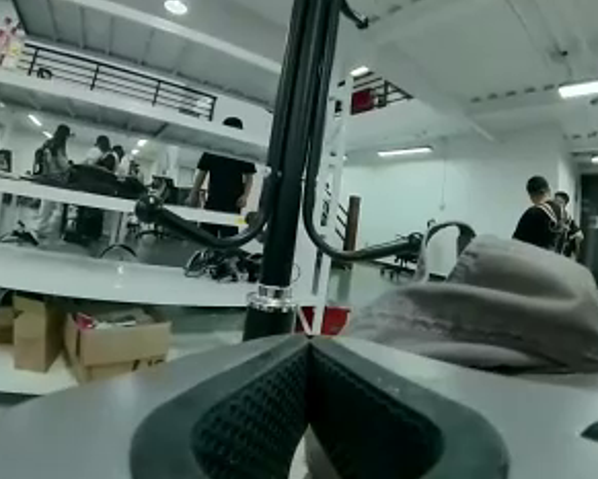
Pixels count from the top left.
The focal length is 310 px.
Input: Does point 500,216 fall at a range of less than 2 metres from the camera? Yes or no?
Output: no
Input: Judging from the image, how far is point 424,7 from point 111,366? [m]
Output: around 2.98 metres
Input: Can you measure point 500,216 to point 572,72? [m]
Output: around 2.30 metres
